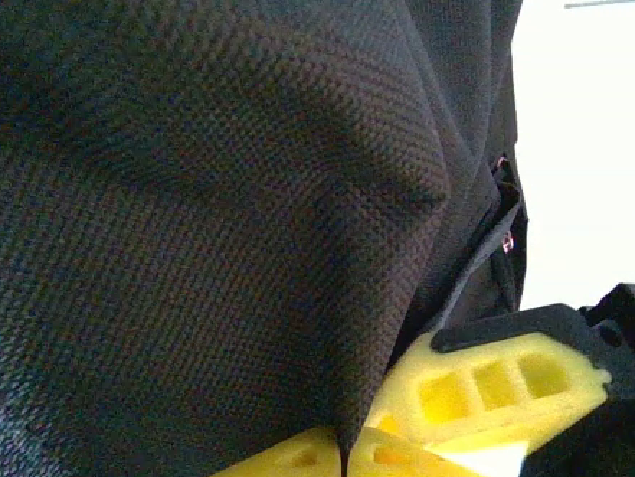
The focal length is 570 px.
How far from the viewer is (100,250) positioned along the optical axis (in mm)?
69

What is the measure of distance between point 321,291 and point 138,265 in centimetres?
2.9

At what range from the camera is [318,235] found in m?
0.09

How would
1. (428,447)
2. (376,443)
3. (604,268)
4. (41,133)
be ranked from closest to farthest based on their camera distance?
(41,133)
(376,443)
(428,447)
(604,268)

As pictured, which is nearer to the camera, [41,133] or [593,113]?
[41,133]

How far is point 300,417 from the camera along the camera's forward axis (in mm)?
98

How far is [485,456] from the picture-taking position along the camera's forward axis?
4.97 inches

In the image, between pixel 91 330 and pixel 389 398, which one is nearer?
pixel 91 330

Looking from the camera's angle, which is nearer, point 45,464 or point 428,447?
point 45,464

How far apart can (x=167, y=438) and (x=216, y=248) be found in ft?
0.10

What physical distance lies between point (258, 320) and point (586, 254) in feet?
2.44

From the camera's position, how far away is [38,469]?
72 mm

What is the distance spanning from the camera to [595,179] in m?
0.74

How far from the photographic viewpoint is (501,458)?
130 millimetres

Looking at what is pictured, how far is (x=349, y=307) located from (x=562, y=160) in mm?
761

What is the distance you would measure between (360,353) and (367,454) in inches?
0.60

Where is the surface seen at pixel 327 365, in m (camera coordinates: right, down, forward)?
(0.002, 0.020, 0.091)

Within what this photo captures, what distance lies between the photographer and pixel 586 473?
14.8cm

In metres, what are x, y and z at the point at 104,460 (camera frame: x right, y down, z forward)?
(-0.029, 0.030, 0.078)

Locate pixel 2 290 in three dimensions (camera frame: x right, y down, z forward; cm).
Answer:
(-3.5, 0.6, 6.4)

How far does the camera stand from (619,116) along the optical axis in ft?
2.40

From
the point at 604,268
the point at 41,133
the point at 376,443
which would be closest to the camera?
the point at 41,133
